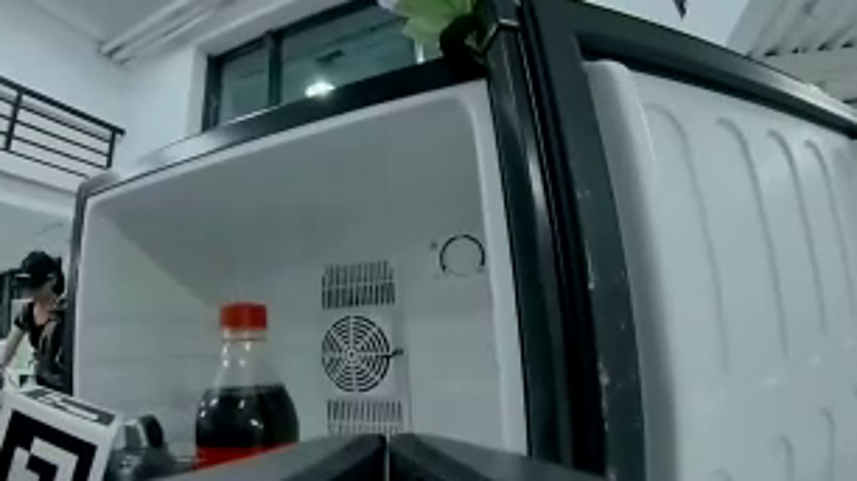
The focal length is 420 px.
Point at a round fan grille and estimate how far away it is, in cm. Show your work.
Pixel: (354, 348)
Opposite edges: (357, 317), (357, 392)
Span in pixels = 392 - 317 = 75 px
Actual span ≈ 8.2 cm
Depth = focal length * actual span / span in pixels = 420 * 8.2 / 75 = 45.9 cm
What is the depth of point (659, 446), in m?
0.131
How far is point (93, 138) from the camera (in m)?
4.395
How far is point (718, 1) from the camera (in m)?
2.003
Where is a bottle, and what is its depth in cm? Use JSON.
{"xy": [250, 412], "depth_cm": 22.8}
